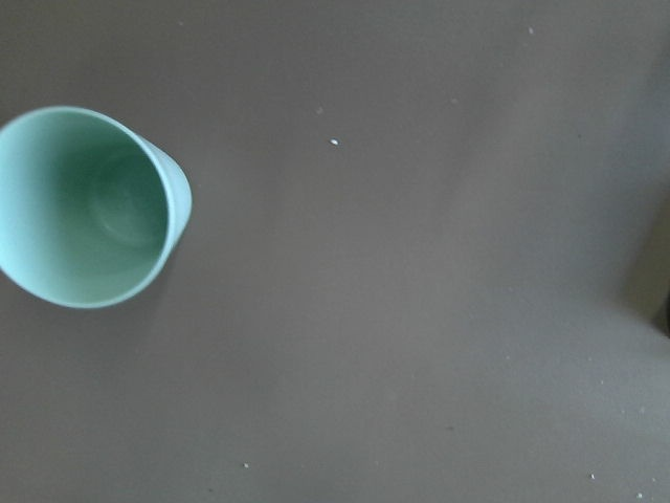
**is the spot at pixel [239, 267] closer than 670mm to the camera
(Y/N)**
Y

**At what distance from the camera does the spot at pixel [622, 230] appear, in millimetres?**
292mm

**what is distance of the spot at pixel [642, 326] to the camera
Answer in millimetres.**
304mm

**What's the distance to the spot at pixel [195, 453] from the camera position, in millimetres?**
297mm

